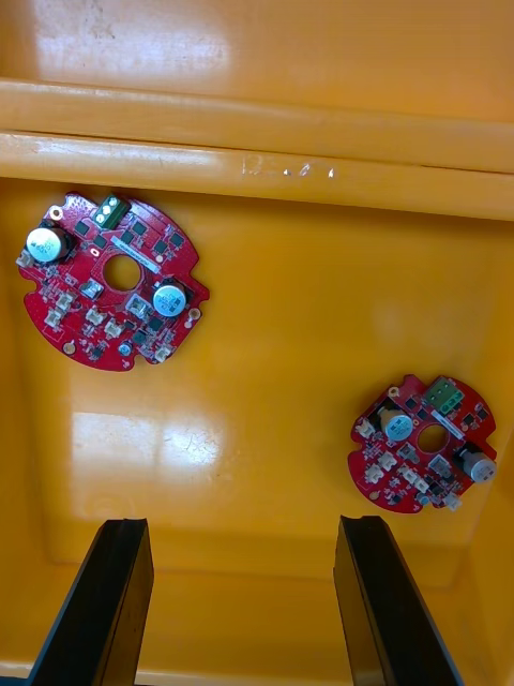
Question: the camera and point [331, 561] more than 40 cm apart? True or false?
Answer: false

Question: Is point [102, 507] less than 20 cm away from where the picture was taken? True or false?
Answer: false

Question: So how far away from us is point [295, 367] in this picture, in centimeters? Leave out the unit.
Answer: 24.2

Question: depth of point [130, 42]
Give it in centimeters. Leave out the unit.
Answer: 18.3

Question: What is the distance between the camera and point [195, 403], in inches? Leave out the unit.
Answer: 9.9

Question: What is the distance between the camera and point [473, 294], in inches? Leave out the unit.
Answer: 8.8

